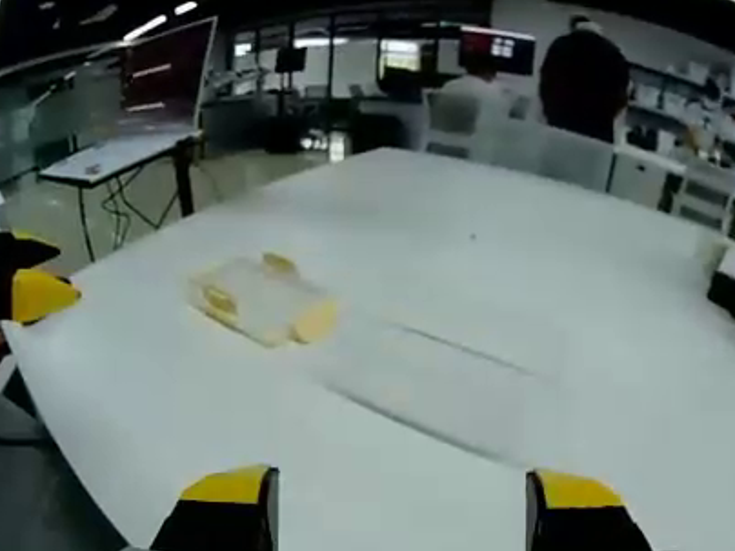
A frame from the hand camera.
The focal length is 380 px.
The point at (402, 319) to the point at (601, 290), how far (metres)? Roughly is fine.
0.29
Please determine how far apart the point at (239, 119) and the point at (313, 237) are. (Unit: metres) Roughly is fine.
5.00
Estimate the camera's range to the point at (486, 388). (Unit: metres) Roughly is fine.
0.31
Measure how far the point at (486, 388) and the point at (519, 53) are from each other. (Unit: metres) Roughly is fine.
3.44
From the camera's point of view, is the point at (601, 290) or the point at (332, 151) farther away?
point at (332, 151)
